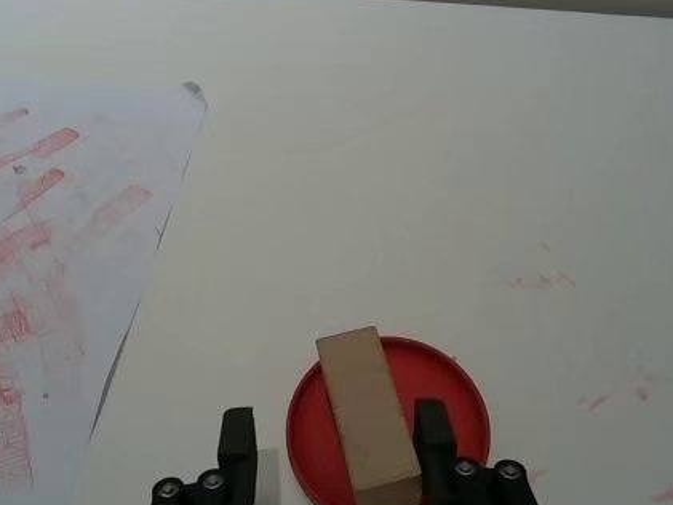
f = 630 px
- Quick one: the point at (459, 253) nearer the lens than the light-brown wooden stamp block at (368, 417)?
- No
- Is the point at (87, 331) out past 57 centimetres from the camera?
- No
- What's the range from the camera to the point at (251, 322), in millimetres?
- Somewhere near 236 millimetres.
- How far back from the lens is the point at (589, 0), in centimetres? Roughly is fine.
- Approximately 33 centimetres.
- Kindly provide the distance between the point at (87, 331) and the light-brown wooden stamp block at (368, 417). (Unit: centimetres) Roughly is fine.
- Roughly 12 centimetres in a straight line.
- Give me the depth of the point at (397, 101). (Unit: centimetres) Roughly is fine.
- The camera is 29 centimetres from the point at (397, 101).
